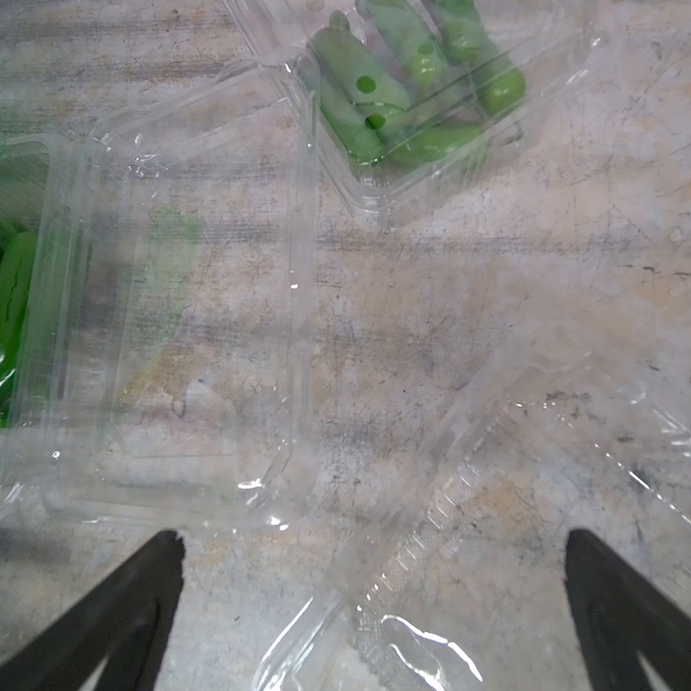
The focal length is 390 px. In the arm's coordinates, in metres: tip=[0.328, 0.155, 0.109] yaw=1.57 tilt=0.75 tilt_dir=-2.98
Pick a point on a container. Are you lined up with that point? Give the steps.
Container: pixel (176, 422)
Going straight down, the gripper lands at: (404, 507)
Error right in the image ≈ -0.125 m
Error up in the image ≈ 0.038 m
Image right, in the arm's axes = (cos(yaw), sin(yaw)) = (cos(1.57), sin(1.57)) = (0.001, 1.000)
Image up, in the arm's axes = (-sin(yaw), cos(yaw)) = (-1.000, 0.001)
Move = error right · image right + error up · image up = -0.125 · (0.001, 1.000) + 0.038 · (-1.000, 0.001) = (-0.038, -0.125) m
New position = tip + move = (0.328, 0.155) + (-0.038, -0.125) = (0.290, 0.030) m
Length of the move = √((-0.038)² + (-0.125)²) = 0.131 m
Lined up (within 0.02 m)? 0.131 ≥ 0.02, so no
